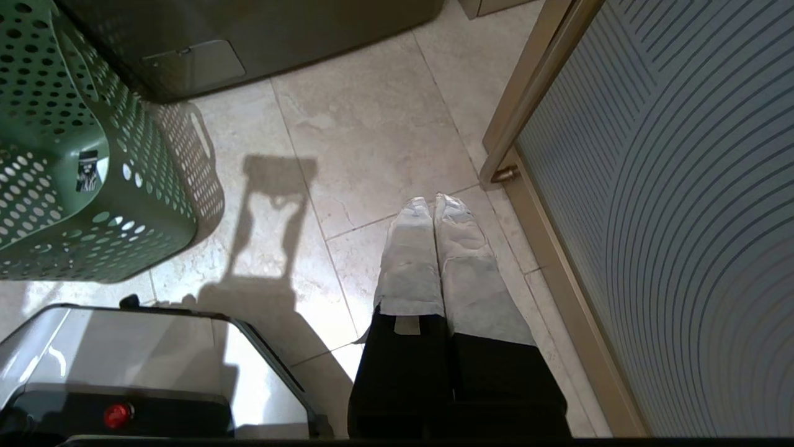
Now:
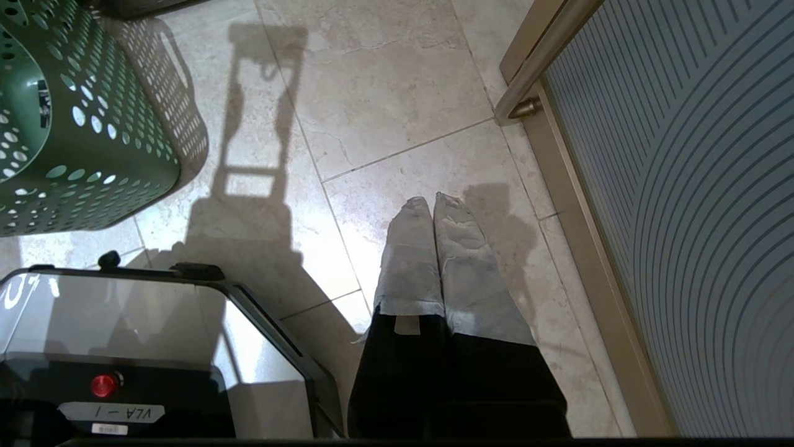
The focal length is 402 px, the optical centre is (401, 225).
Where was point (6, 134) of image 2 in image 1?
[46, 195]
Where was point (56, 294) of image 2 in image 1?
[84, 327]
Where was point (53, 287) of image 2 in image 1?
[82, 320]
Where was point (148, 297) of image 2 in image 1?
[167, 330]
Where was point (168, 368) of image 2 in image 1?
[178, 399]
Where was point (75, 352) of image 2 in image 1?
[94, 383]
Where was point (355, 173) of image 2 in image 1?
[356, 232]
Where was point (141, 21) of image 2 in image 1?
[175, 104]
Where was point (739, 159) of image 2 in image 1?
[671, 199]
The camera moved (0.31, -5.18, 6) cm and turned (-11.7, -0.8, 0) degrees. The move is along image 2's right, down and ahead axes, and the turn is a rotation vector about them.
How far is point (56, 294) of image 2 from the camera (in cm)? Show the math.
Match in image 1: (84, 327)
Lens distortion: small
Corrected for the turn = (84, 327) rotated by (11.7, 0.8, 0) degrees = (102, 242)
Parallax in y = 242 - 294 = -52 px
Pixels from centre = 242 - 225 = 17 px
Depth = (focal length * move down - pixels from centre * move ahead) / parallax = (402 * (-5.18) - 17 * 6) / (-52) = (-2082.36 - 102) / (-52) = -2184.36 / (-52) = 42.0 cm
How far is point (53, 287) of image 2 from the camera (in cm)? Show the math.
Match in image 1: (82, 320)
Lens distortion: small
Corrected for the turn = (82, 320) rotated by (11.7, 0.8, 0) degrees = (99, 236)
Parallax in y = 236 - 287 = -51 px
Pixels from centre = 236 - 225 = 11 px
Depth = (focal length * move down - pixels from centre * move ahead) / parallax = (402 * (-5.18) - 11 * 6) / (-51) = (-2082.36 - 66) / (-51) = -2148.36 / (-51) = 42.1 cm
